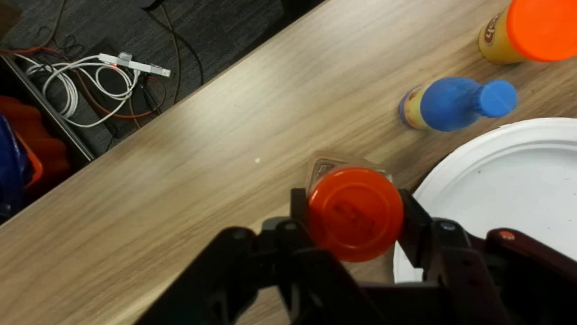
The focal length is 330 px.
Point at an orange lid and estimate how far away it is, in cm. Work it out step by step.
Position in the image: (355, 202)
Opposite edges: (355, 167), (355, 261)
Apparent span = 261 - 167 = 94 px
Actual span ~ 4.2 cm
Distance = focal length * actual span / apparent span = 330 * 4.2 / 94 = 14.7 cm
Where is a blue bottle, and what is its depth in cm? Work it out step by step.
Position in the image: (443, 106)
Opposite edges: (450, 77), (465, 127)
Apparent span = sqrt((465 - 450)**2 + (127 - 77)**2) = 52 px
Actual span ~ 3.0 cm
Distance = focal length * actual span / apparent span = 330 * 3.0 / 52 = 19.0 cm
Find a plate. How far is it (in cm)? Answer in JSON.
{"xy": [501, 184], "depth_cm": 26.0}
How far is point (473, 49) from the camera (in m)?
0.25
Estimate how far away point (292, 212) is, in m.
0.14
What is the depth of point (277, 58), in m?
0.26
